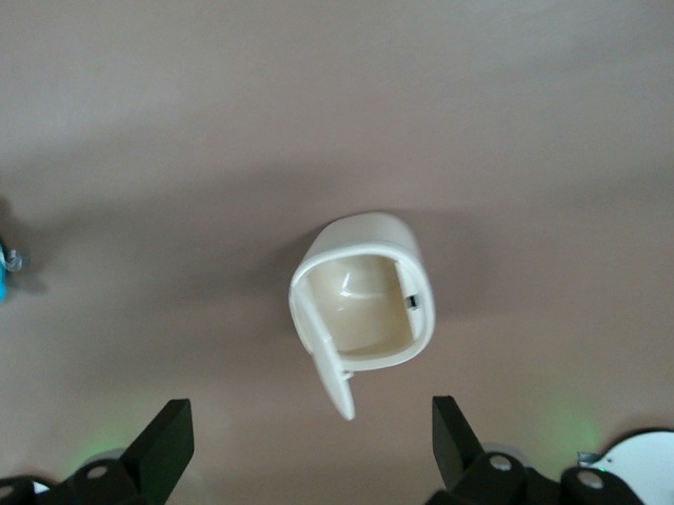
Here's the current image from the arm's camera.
estimated depth of the can at <363, 305>:
500 mm
which nearer the surface at <114, 485> or the lid at <332, 370>:
the surface at <114, 485>
the lid at <332, 370> to the can at <363, 305> straight line:
139 mm
the surface at <162, 175> depth:
489 mm
the surface at <597, 110> depth value:
412 mm
nearest to cam (the surface at <416, 386>|the surface at <167, 123>):
the surface at <167, 123>
